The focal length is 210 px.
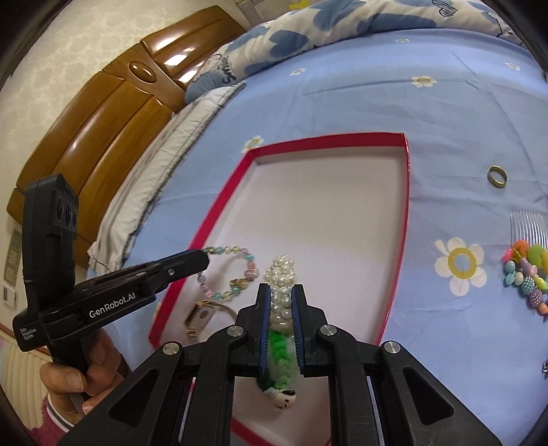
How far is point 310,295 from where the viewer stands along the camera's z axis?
0.165 metres

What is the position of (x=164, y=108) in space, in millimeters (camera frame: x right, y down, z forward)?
(-548, -611, 773)

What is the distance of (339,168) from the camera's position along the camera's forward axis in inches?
8.55

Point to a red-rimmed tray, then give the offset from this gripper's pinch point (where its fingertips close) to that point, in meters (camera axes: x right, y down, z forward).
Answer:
[329, 142], offset (0.058, -0.144, 0.095)

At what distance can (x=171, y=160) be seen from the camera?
19.79 inches

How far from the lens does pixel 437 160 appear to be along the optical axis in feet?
0.518

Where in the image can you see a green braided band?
(279,353)

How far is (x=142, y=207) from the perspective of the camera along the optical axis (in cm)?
45.6

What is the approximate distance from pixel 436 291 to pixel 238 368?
0.447 feet

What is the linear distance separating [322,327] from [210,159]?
0.421 m

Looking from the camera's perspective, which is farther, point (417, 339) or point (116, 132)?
point (116, 132)

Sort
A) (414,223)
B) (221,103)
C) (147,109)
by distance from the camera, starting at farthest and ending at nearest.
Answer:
1. (147,109)
2. (221,103)
3. (414,223)

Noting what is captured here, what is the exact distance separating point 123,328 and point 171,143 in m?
0.494

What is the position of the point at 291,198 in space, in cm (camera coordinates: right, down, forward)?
(1.5, -4.2, 23.2)

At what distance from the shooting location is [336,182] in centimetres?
21.1

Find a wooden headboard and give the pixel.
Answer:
(103, 137)

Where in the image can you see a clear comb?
(529,226)

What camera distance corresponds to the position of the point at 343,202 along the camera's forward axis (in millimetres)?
195

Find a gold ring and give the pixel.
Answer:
[497,176]

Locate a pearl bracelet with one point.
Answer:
[283, 271]

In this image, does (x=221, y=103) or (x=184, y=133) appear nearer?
(x=184, y=133)

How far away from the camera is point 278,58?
0.564m

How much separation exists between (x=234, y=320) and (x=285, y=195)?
146 millimetres
